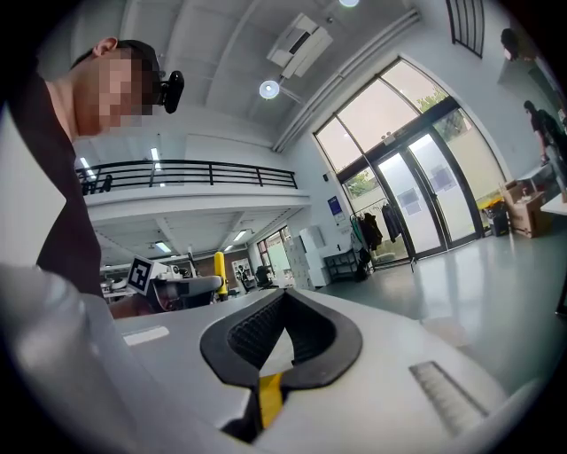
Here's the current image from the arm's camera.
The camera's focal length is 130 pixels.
- estimated depth of pixel [268, 227] (m): 5.7
- point-to-point distance pixel [389, 251]–pixel [205, 285] (m): 3.6
- pixel [327, 134] or pixel [189, 162] in front: pixel [189, 162]
